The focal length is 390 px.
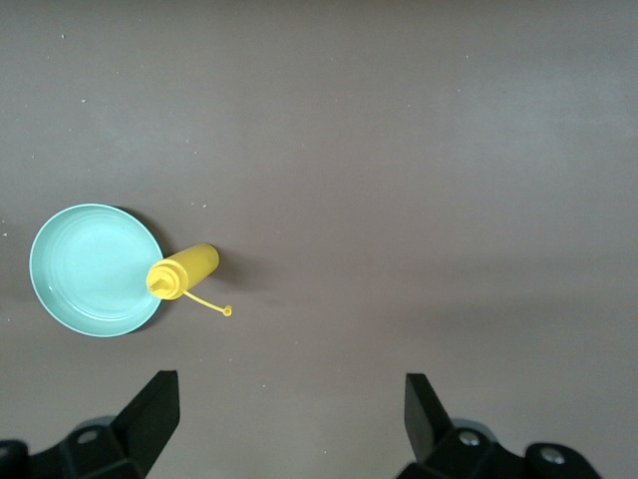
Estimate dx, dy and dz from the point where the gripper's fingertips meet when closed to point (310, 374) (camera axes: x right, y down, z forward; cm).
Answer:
(-0.6, 14.9, 43.8)

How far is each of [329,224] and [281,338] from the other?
0.629 ft

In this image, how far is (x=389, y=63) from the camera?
20.98 inches

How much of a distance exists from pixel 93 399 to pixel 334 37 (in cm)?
66.5

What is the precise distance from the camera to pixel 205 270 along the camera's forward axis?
1.709 ft

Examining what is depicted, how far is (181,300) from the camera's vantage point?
1.925ft

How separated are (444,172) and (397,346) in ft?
0.890

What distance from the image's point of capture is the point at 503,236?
1.858 ft

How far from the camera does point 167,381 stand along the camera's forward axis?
139 mm

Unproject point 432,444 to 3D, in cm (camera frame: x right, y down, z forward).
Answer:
(3.3, 6.0, 11.3)

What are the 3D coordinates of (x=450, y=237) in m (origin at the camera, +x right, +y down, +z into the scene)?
(0.189, -0.006, 0.568)

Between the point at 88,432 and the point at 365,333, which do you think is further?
the point at 365,333

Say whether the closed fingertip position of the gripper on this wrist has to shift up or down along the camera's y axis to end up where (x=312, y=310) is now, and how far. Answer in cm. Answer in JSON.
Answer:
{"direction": "down", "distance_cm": 4.6}

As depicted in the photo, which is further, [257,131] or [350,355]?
[350,355]

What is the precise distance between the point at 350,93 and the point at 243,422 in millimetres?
531

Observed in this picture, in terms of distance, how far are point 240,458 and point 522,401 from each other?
1.518 feet

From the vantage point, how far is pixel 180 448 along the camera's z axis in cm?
62.5

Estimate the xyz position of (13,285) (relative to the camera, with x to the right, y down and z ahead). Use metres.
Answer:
(-0.474, 0.069, 0.588)

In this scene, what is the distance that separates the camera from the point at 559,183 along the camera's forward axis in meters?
0.554

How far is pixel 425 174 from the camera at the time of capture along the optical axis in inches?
21.85

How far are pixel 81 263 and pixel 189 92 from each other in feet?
0.993

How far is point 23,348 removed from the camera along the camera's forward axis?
602 millimetres

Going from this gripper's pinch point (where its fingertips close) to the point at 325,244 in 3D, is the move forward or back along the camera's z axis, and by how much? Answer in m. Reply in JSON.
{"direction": "forward", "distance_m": 0.407}

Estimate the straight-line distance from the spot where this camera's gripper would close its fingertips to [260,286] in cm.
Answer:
42.5

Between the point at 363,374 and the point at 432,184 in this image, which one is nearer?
the point at 432,184
